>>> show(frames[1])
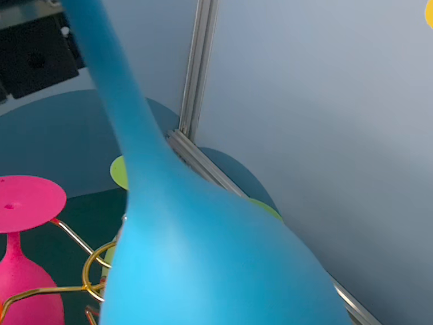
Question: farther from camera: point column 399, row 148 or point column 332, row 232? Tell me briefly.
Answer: Point column 332, row 232 is more distant.

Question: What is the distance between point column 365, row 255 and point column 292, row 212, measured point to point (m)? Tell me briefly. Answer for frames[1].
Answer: Close to 0.171 meters.

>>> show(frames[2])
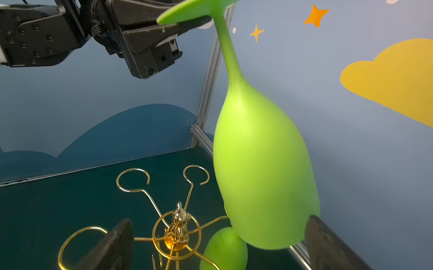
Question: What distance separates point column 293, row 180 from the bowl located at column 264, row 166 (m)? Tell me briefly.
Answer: The distance is about 0.021 meters.

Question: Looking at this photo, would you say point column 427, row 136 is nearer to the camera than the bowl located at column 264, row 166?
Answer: No

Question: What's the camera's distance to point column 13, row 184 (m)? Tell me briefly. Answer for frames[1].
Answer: Close to 0.355 meters.

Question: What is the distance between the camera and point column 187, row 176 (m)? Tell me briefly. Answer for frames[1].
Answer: 0.094 meters from the camera.

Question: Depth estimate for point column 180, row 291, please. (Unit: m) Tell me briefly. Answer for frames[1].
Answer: About 0.083 meters from the camera.

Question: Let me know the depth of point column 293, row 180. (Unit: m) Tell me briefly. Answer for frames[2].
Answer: Roughly 0.133 meters.

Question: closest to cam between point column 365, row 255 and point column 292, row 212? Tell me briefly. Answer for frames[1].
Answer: The closer one is point column 365, row 255.

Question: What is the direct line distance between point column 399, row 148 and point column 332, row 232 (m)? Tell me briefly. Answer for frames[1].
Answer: Just about 0.198 meters.

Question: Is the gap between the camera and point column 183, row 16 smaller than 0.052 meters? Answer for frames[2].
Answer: No

